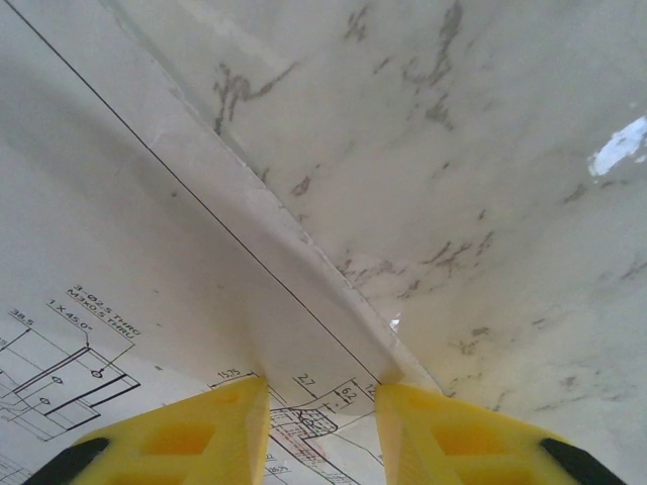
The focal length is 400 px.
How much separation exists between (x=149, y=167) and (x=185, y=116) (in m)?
0.012

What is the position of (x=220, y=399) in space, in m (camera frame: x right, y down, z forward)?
(-0.020, 0.031, 0.079)

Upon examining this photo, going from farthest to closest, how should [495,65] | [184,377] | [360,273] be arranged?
[184,377]
[360,273]
[495,65]

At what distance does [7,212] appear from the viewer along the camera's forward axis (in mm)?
78

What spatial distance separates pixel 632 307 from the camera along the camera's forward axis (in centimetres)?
6.6

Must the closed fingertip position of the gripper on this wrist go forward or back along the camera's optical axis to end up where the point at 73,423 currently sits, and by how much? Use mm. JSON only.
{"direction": "forward", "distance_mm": 33}

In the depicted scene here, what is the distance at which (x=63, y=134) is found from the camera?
6.6cm

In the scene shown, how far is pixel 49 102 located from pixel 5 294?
0.181 ft

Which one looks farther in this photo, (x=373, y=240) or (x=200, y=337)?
(x=200, y=337)

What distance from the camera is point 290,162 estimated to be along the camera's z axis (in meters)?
0.062

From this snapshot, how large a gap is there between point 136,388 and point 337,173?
0.085 meters

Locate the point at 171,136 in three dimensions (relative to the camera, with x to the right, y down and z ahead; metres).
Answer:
(-0.024, -0.017, 0.063)

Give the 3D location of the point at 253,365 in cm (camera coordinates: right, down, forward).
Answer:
(-1.6, 2.8, 9.2)

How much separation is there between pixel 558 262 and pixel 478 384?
0.033 meters

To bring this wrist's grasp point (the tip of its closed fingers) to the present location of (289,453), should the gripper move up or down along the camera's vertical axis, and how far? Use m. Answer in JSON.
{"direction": "down", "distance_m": 0.023}

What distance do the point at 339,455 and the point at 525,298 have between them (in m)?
0.070

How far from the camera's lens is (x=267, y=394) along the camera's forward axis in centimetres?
9.0

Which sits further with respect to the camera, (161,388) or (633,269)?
(161,388)

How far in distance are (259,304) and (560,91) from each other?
0.201 ft

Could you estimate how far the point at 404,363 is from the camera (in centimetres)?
8.3

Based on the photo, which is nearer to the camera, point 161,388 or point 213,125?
point 213,125

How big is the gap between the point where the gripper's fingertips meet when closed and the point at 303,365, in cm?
1.1

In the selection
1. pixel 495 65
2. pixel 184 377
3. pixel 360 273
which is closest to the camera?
pixel 495 65

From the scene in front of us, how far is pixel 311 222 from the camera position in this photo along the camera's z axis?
6.8cm

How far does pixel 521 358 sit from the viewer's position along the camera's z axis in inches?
3.04

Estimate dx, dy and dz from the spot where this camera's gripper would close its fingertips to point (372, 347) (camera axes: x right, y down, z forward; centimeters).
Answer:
(1.0, -1.5, -1.1)

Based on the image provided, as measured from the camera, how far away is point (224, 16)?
52 mm
